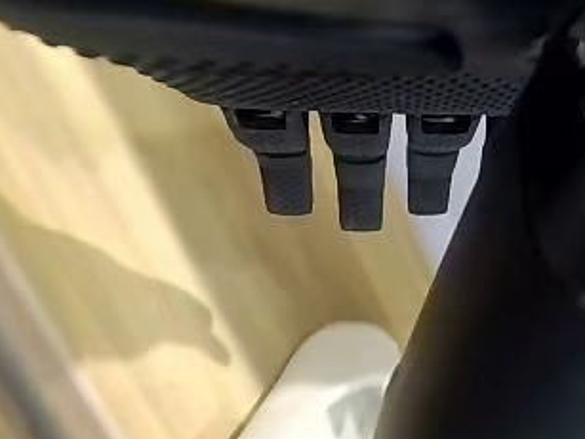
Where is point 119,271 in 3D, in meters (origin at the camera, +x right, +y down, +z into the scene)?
(-0.058, 0.018, 0.219)

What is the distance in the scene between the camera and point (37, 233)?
20.3 cm

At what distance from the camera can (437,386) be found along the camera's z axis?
0.219 feet

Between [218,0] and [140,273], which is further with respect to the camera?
[140,273]

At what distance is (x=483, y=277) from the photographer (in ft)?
0.19

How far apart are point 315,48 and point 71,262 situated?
0.547ft

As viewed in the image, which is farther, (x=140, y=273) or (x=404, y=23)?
(x=140, y=273)

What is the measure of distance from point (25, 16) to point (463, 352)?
0.186 ft

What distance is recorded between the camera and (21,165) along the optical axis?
0.20 meters

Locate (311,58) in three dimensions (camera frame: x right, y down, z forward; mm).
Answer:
(2, -18, 65)

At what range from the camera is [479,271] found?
0.06 metres

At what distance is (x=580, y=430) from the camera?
5.5 centimetres

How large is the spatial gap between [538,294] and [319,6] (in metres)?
0.04

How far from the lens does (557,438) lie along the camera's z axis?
56mm

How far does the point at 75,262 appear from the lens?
0.21 m

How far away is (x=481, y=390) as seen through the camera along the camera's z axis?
0.06m

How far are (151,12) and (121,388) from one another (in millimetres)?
170

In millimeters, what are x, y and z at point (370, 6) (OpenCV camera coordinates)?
(7, -20, 54)

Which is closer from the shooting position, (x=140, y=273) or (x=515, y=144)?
(x=515, y=144)
